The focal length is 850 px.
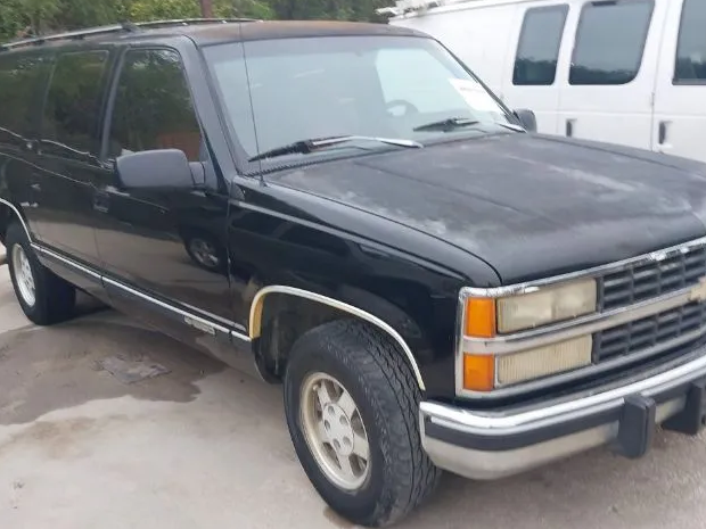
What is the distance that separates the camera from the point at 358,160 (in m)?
3.58

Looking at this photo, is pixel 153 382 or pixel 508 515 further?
pixel 153 382

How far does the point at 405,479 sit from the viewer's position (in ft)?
9.87

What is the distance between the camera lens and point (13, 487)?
3815mm

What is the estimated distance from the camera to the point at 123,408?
4566 millimetres

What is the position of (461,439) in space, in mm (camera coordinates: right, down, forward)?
(343, 552, 2662)

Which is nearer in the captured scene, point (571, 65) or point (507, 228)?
point (507, 228)

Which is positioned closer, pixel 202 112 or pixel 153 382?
pixel 202 112

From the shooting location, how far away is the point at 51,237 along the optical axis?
5279mm

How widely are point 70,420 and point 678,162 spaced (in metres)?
3.24

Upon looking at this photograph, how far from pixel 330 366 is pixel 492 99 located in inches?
80.7

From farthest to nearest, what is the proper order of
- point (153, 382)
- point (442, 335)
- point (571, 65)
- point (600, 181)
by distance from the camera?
point (571, 65)
point (153, 382)
point (600, 181)
point (442, 335)

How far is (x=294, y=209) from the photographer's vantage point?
3211 millimetres

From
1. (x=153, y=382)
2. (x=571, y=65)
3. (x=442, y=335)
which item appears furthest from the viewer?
(x=571, y=65)

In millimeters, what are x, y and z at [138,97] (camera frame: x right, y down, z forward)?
(-1042, -813, 4216)

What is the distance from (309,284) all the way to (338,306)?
182 mm

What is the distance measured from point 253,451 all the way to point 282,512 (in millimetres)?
584

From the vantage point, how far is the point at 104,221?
453cm

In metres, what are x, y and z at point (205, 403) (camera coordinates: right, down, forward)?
(-0.79, 0.74, 4.58)

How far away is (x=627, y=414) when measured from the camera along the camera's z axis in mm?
2760

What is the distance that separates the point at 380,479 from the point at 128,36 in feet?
9.10

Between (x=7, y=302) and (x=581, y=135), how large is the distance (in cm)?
464

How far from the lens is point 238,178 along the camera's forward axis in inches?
138
